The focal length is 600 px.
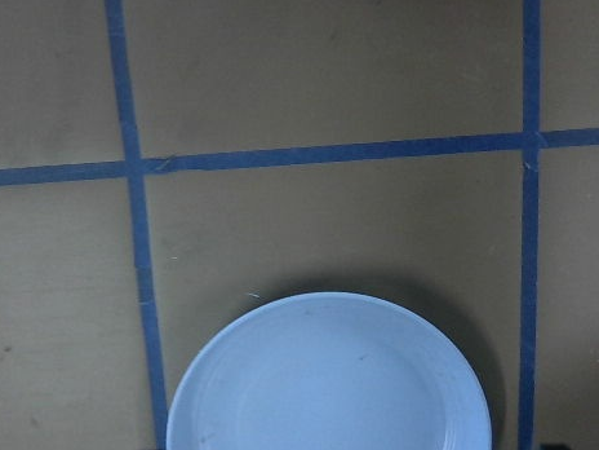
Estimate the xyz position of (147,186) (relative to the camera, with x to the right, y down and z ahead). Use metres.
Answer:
(-0.092, -0.023, 0.365)

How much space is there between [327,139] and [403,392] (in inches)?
6.57

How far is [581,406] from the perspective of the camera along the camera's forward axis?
1.256 feet

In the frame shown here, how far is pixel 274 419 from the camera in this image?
1.256ft

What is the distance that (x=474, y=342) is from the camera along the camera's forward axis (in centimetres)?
37.8

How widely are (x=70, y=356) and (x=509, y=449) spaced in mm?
292

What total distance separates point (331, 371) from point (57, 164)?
21.1 cm

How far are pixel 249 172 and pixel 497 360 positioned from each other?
19.6 cm

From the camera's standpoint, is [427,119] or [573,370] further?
[573,370]

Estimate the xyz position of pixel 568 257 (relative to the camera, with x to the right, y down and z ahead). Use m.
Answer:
(0.165, 0.020, 0.367)

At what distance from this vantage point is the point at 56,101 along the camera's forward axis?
14.10 inches

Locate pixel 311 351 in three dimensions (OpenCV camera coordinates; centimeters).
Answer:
(0.8, 7.9, 37.6)

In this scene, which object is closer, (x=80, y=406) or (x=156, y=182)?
(x=156, y=182)

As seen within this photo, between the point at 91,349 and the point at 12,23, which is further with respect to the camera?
the point at 91,349

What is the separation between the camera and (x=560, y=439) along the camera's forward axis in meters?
0.387

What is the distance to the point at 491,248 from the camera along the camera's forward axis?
367 mm

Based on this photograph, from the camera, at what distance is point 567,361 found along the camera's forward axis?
0.378 meters

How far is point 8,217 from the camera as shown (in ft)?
1.213

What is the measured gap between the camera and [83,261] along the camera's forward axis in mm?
373

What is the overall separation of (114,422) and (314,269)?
0.545ft

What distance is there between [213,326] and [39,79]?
18.0 centimetres
